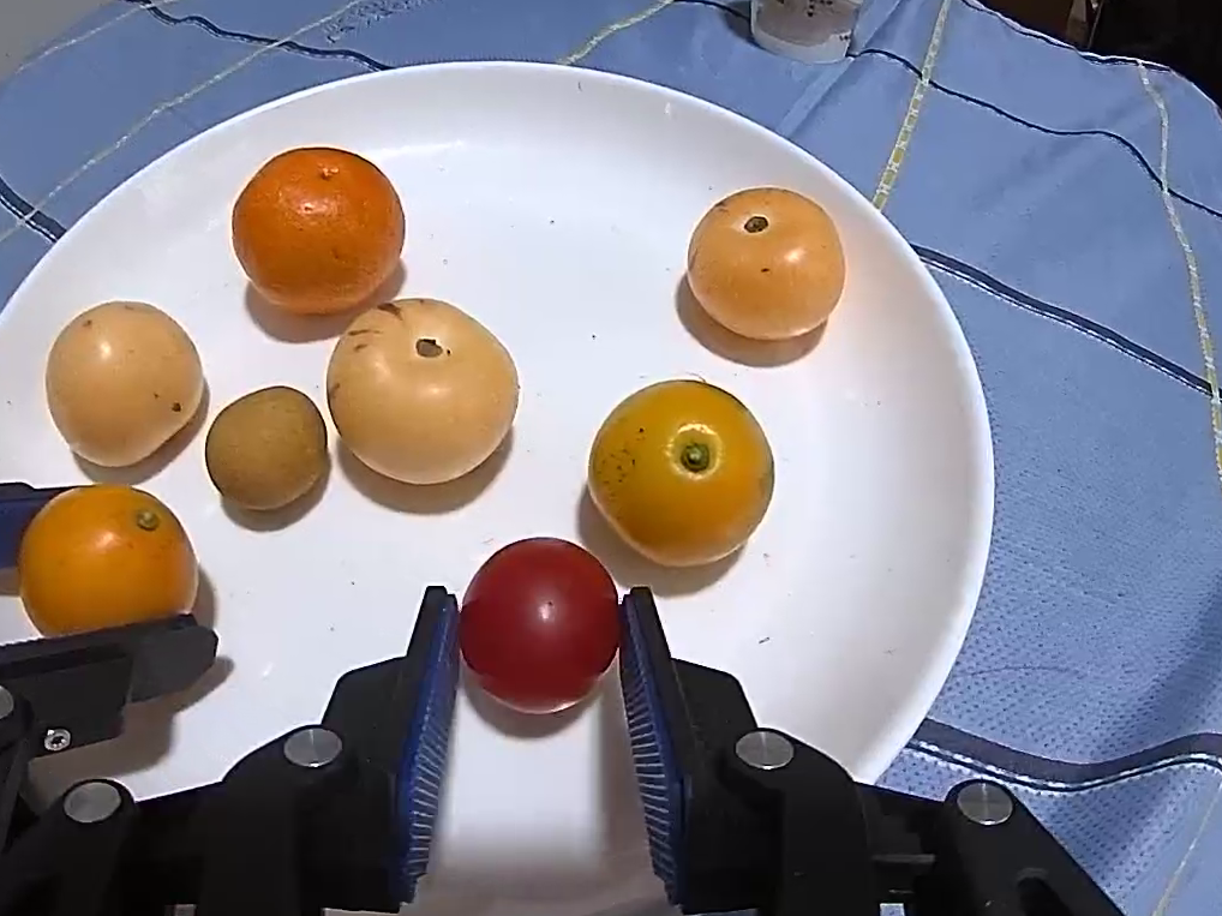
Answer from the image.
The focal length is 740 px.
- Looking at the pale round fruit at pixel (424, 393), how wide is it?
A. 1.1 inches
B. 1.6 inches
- B
